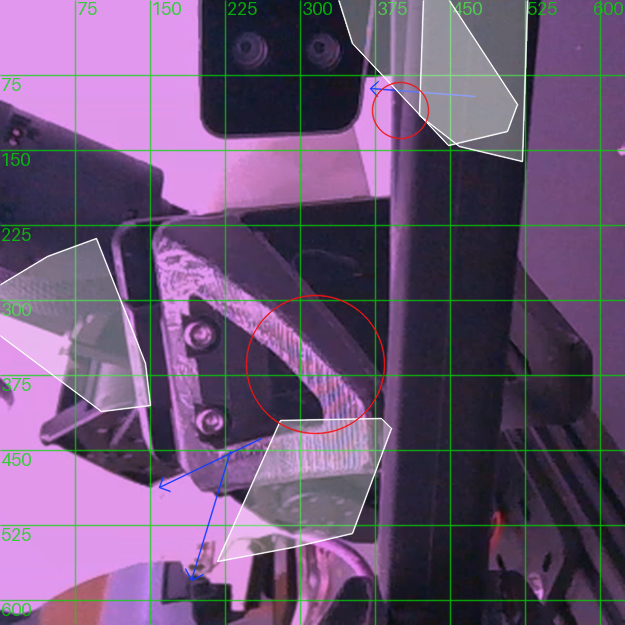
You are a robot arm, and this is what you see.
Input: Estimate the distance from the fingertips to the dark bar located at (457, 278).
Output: Straight-line range from the fingertips to the dark bar located at (457, 278): 4.8cm.
